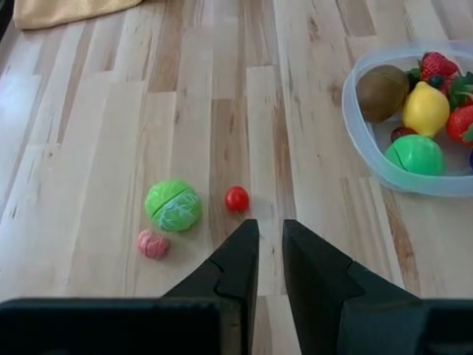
To centre the kiwi in the next shot, should the wrist yaw right or left? Return JSON.
Answer:
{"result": "right"}
Would cropping away the right half of the photo leave the kiwi in it? Return JSON.
Answer:
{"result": "no"}
